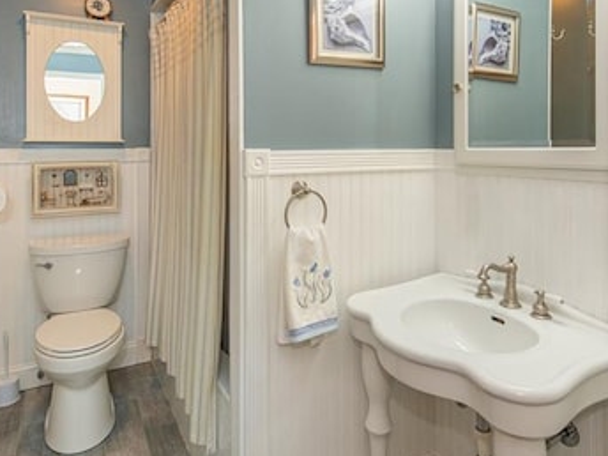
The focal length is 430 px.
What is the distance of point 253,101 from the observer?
1324 millimetres

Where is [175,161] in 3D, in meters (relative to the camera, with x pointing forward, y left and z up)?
(1.95, 0.57, 0.31)

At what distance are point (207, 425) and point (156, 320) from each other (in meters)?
0.77

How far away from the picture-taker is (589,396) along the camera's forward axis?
102 centimetres

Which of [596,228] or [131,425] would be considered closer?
[596,228]

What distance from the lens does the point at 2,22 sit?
227 cm

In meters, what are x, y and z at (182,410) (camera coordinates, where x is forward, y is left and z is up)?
(2.13, 0.54, -0.81)

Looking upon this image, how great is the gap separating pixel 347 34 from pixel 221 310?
3.49ft

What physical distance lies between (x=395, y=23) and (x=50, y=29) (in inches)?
77.0

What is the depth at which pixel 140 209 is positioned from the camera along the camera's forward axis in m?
2.71

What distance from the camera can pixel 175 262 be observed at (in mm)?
1931

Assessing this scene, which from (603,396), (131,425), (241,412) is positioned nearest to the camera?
(603,396)

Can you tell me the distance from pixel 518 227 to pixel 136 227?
7.14ft

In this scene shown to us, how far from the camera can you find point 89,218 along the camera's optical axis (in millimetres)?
2610

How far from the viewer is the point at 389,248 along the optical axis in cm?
162

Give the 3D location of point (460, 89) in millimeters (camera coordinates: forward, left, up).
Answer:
(1491, -572, 511)

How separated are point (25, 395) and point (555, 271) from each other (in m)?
2.71

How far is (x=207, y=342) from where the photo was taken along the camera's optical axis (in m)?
1.60

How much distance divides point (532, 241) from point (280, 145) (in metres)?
0.86

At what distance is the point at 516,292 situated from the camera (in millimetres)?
1356

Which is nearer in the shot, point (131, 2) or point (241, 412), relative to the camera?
point (241, 412)

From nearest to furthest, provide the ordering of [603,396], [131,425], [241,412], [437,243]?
[603,396], [241,412], [437,243], [131,425]

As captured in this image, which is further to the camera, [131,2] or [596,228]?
[131,2]
